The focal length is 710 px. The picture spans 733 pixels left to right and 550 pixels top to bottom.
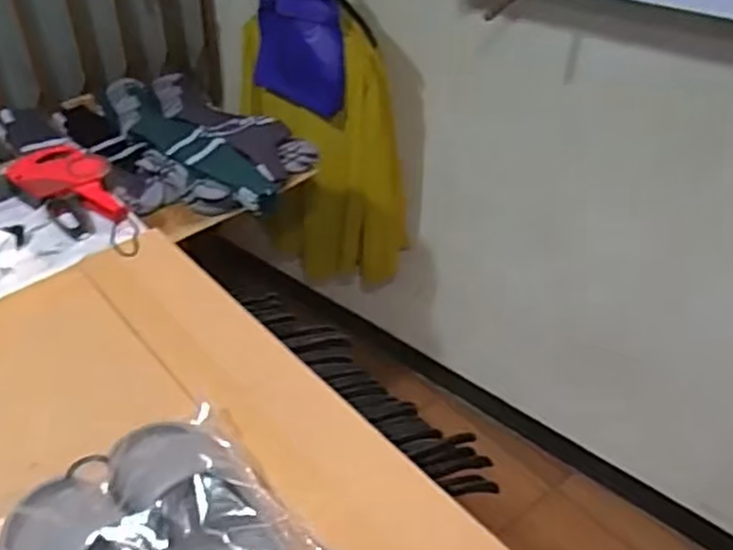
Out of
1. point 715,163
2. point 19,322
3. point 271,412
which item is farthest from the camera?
point 715,163

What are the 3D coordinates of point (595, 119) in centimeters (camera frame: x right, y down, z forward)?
(48.4, -33.1, 157.3)

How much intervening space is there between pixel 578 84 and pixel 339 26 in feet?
1.72

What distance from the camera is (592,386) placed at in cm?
175.3

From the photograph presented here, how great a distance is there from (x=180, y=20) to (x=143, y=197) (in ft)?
4.06

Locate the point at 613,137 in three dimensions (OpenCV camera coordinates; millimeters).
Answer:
(521, -292, 1573)

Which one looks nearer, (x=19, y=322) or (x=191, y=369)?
(x=191, y=369)

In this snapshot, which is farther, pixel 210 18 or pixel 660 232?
pixel 210 18

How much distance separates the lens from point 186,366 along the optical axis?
786 millimetres

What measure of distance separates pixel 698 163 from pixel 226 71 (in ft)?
4.87

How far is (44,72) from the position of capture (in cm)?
205.4

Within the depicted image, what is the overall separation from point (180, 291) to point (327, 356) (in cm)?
38.7

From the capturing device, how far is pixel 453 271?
1905 millimetres

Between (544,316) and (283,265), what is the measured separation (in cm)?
80.2

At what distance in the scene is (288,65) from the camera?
1.65 meters

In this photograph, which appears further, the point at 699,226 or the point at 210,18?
the point at 210,18

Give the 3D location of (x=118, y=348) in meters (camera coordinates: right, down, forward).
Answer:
(-0.294, 0.087, 0.817)

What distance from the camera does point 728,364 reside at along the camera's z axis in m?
1.56

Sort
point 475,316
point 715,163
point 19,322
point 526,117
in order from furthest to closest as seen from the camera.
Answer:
1. point 475,316
2. point 526,117
3. point 715,163
4. point 19,322

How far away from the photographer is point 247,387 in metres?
0.77

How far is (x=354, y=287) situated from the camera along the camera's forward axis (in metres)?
2.06

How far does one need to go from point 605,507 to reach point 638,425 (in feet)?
0.73

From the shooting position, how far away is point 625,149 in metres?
1.57
